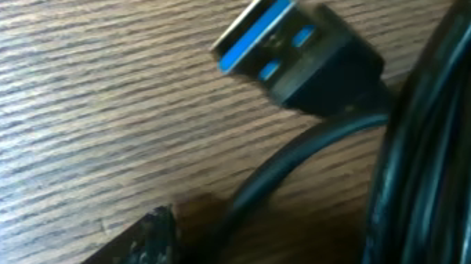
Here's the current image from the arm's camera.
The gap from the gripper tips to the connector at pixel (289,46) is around 40 mm.
